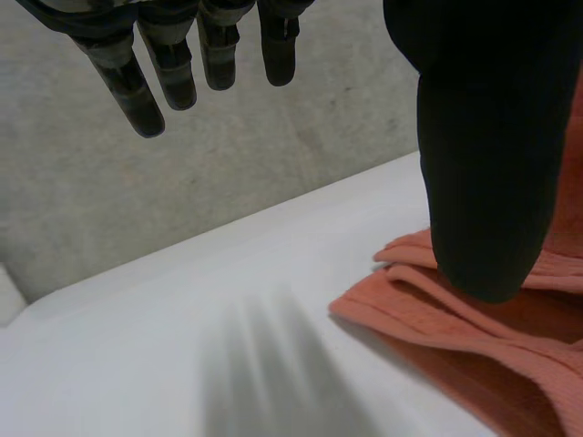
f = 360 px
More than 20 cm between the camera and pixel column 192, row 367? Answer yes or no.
Yes.
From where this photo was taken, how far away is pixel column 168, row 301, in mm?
Close to 438 mm.
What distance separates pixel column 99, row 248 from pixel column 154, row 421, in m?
About 0.499 m.
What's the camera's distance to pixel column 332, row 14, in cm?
66.8 cm, roughly.
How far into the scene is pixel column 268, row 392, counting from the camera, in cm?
Close to 24.1 cm.
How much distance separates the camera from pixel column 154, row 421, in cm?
Somewhere near 24.6 cm.
